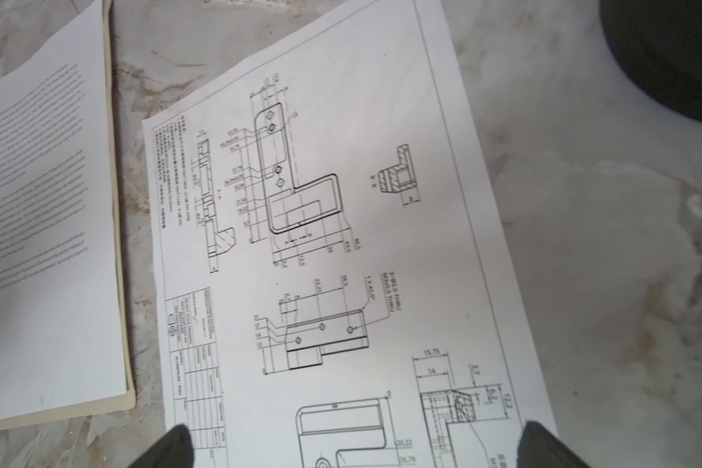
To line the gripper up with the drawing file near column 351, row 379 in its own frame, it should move 0.1 centimetres left and 3.4 centimetres down.
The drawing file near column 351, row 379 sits 6.3 centimetres from the gripper's fingertips.
